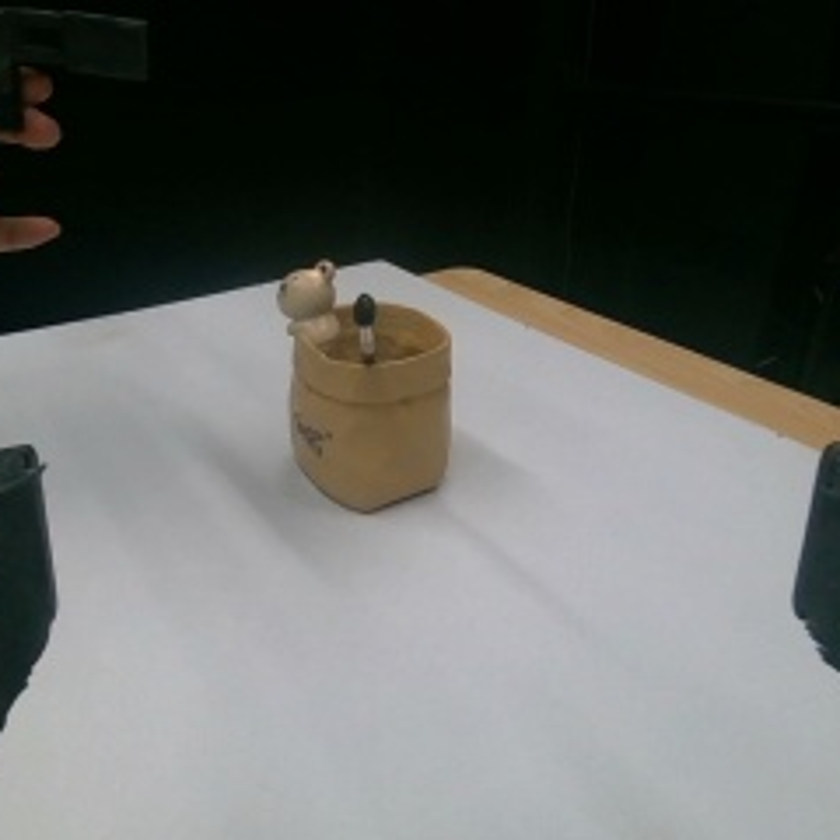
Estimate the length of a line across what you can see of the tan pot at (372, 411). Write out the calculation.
Real size ≈ 7.3 cm
Opposite edges: (292, 407), (449, 407)
Size in the image = 449 - 292 = 157 px
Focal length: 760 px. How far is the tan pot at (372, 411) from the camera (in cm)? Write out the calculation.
Depth = focal length · real size / size in the image = 760 · 7.3 / 157 = 35.3 cm
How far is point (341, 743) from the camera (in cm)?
24.5
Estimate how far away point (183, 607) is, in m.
0.303
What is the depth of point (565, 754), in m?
0.240
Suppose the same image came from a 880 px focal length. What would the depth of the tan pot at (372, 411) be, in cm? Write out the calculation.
Depth = focal length · real size / size in the image = 880 · 7.3 / 157 = 40.9 cm
